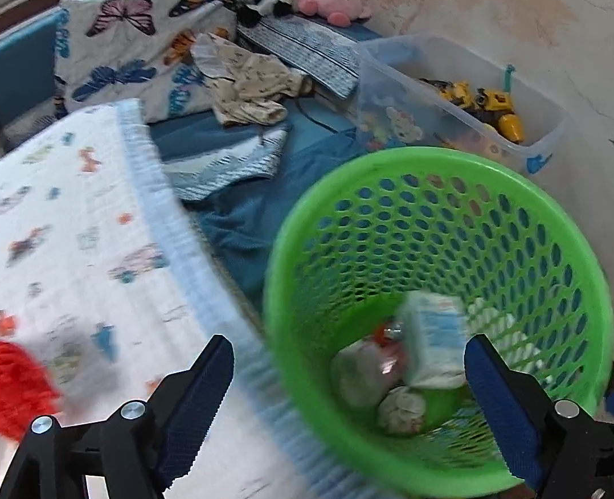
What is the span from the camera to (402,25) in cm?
83.0

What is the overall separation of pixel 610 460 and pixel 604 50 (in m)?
0.812

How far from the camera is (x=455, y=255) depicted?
0.367 metres

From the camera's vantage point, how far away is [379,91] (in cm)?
67.8

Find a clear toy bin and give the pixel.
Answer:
[459,116]

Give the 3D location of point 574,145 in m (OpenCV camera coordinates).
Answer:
(0.611, -0.244, 0.613)

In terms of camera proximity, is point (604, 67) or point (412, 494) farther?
point (604, 67)

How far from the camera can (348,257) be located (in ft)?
1.161

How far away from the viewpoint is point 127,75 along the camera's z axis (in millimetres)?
818

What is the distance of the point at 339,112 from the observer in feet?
2.958

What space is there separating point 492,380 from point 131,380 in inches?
8.47

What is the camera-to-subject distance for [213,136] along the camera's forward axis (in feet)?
2.707

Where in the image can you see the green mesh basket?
(547, 247)

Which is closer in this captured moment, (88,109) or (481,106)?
(88,109)

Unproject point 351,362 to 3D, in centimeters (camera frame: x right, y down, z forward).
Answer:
(5.2, 13.6, 40.5)

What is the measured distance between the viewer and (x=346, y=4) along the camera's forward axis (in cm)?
84.5

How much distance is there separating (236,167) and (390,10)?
64.9cm

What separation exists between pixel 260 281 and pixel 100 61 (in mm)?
798
